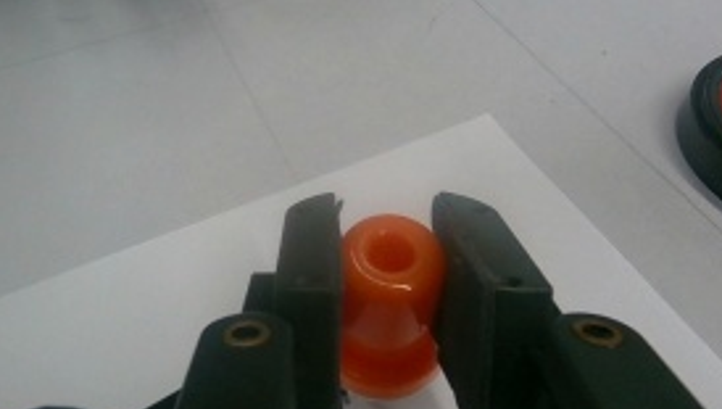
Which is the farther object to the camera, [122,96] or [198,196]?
[122,96]

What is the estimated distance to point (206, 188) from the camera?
0.517 feet

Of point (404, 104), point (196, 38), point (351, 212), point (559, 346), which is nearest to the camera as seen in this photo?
point (559, 346)

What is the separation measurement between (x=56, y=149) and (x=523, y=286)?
148 millimetres

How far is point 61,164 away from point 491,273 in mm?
138

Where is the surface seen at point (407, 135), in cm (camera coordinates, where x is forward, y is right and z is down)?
(17.1, 1.3, -2.0)

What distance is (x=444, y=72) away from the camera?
0.189 metres

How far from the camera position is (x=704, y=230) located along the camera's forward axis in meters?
0.150

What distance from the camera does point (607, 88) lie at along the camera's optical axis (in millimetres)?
184

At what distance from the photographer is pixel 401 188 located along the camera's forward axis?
0.158 meters

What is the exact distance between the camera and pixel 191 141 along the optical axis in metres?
0.169

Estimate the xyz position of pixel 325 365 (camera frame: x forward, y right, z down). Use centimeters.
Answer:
(7.1, -0.5, 2.0)

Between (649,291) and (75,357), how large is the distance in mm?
135

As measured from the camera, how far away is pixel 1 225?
149 millimetres

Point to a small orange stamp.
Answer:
[388, 302]

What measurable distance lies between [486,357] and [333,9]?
0.549ft

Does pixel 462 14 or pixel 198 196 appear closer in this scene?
pixel 198 196

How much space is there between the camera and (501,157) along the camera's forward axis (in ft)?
0.542
